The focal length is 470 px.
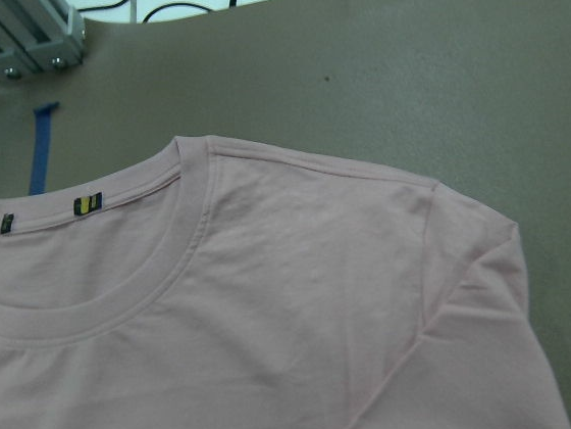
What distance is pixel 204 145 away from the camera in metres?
0.28

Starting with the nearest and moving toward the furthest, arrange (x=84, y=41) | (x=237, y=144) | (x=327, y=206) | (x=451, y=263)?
(x=451, y=263)
(x=327, y=206)
(x=237, y=144)
(x=84, y=41)

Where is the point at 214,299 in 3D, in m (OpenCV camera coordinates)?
(-0.037, 0.044, 0.246)

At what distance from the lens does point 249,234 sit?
10.15 inches

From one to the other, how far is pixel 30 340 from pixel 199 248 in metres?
0.10

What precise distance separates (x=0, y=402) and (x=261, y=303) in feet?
0.46

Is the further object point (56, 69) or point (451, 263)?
point (56, 69)

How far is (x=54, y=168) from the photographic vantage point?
29.8 cm

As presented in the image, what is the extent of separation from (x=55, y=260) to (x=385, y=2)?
260 mm

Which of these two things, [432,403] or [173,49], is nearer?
[432,403]

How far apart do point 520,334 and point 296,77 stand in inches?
7.62

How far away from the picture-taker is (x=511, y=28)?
28.7cm

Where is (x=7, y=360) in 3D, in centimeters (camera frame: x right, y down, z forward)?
(-14.6, 7.6, 25.1)

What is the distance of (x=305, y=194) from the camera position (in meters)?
0.26

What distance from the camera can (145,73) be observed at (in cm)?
31.8

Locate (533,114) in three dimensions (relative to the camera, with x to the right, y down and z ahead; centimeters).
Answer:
(13.9, -5.6, 26.1)

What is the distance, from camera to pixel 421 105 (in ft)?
0.90

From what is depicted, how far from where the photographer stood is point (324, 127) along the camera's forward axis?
0.917 ft

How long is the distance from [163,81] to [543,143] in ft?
0.77

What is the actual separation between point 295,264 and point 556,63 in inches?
7.60

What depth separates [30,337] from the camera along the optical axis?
25.4 centimetres

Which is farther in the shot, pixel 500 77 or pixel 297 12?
pixel 297 12

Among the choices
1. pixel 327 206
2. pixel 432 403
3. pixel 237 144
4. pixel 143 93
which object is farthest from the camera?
pixel 143 93
